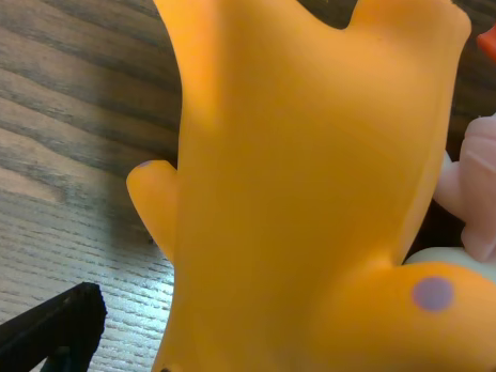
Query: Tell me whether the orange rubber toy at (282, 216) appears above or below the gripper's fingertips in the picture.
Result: above
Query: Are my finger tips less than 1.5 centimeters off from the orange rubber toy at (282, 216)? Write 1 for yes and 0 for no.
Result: 0
